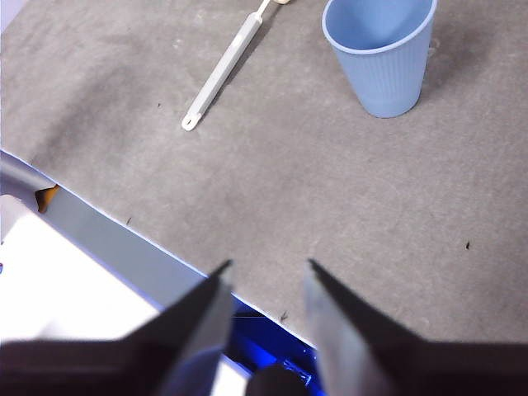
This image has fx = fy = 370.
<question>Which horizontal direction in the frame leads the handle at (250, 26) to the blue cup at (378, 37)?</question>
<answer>right</answer>
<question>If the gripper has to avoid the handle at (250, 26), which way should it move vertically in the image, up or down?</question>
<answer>down</answer>
